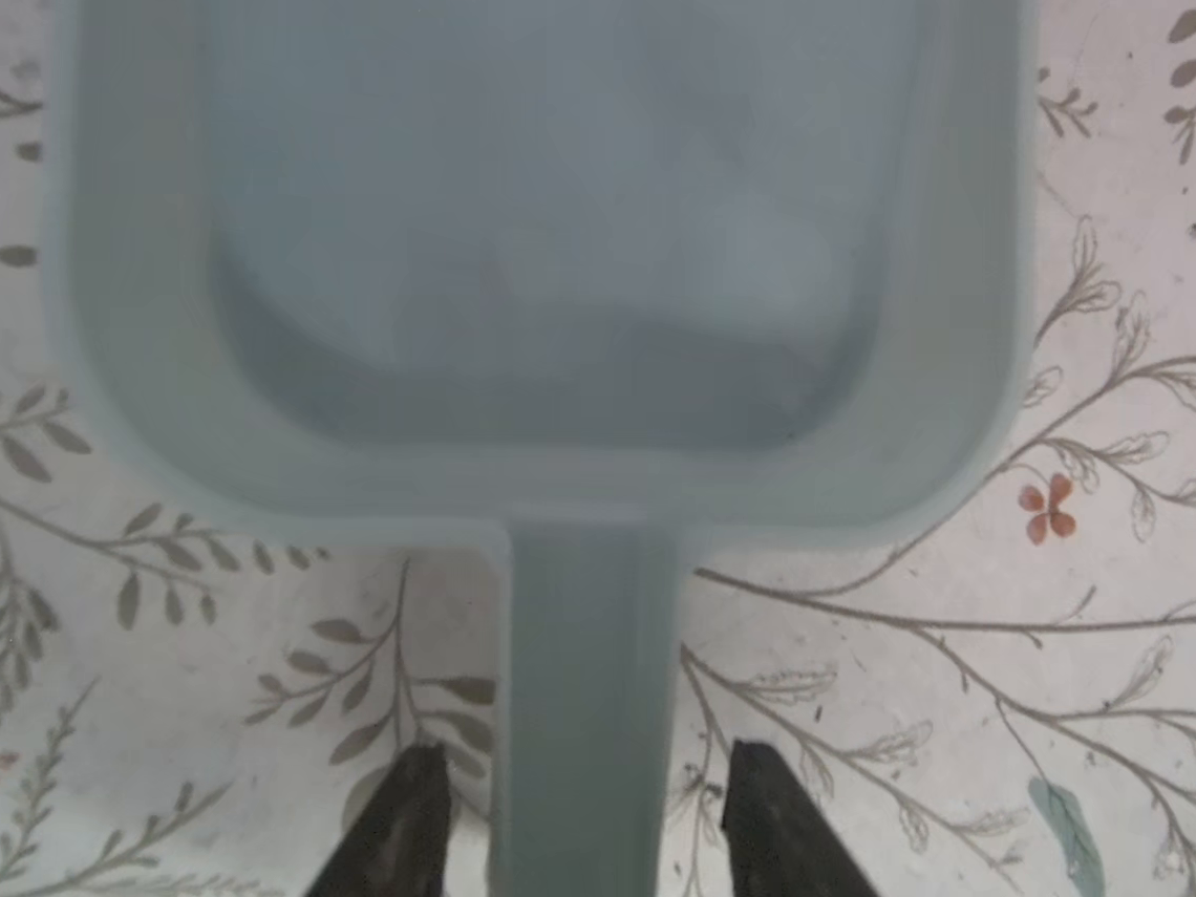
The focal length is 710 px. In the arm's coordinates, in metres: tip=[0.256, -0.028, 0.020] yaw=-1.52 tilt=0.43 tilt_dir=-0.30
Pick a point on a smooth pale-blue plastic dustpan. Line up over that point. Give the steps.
Smooth pale-blue plastic dustpan: at (538, 140)
Going straight down, the gripper lands at: (577, 777)
Error right in the image ≈ -0.004 m
Error up in the image ≈ 0.085 m
Image right, in the arm's axes = (cos(yaw), sin(yaw)) = (cos(-1.52), sin(-1.52)) = (0.051, -0.999)
Image up, in the arm's axes = (-sin(yaw), cos(yaw)) = (0.999, 0.051)
Move = error right · image right + error up · image up = -0.004 · (0.051, -0.999) + 0.085 · (0.999, 0.051) = (0.085, 0.008) m
Target = tip + move = (0.256, -0.028) + (0.085, 0.008) = (0.341, -0.020) m
Length of the move = √(0.085² + 0.008²) = 0.085 m
Lined up already (within 0.02 m)? 0.085 ≥ 0.02, so no
